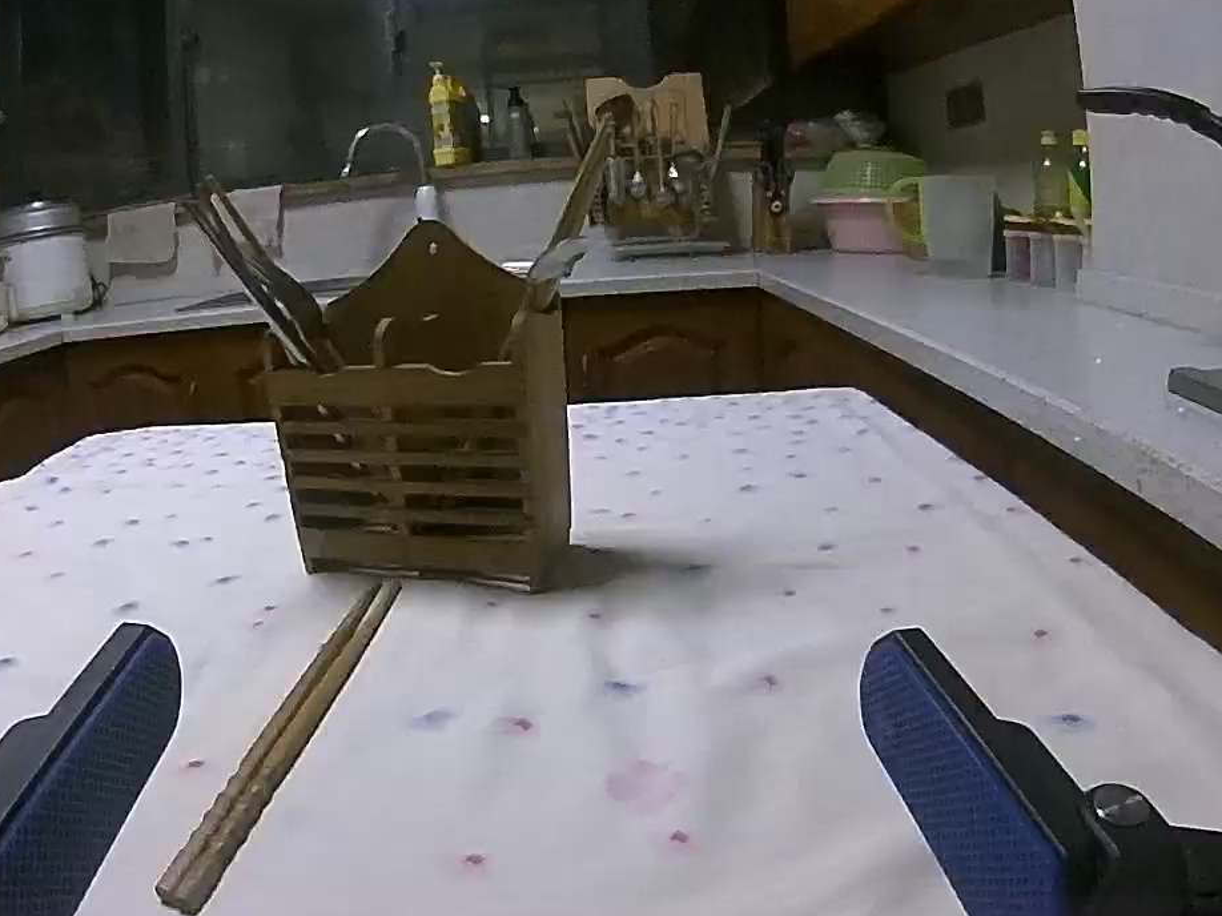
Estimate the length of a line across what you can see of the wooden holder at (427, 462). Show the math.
Real size ≈ 18.6 cm
Edges: (410, 232), (419, 576)
Apparent size = √((419 - 410)² + (576 - 232)²) = 344 px
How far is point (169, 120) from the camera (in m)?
2.134
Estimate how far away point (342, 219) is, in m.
1.978
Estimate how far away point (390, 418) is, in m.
0.401
